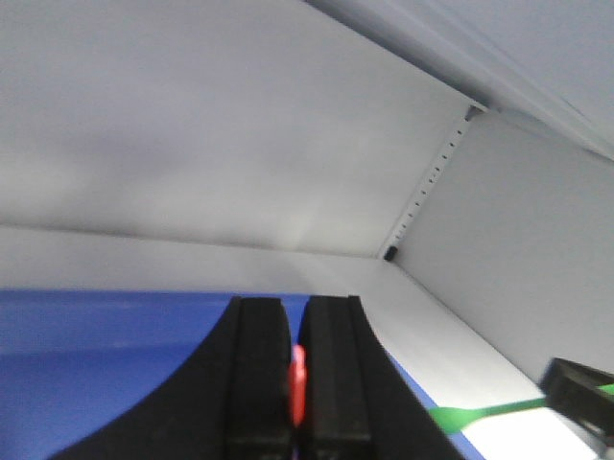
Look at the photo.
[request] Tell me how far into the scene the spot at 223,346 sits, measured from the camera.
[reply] 89 millimeters
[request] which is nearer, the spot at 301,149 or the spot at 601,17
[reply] the spot at 601,17
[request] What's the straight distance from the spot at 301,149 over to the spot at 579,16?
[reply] 315 millimeters
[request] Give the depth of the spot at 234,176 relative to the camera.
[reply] 513 millimeters
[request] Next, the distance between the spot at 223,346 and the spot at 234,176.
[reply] 432 millimeters
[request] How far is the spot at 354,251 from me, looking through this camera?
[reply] 711 millimeters
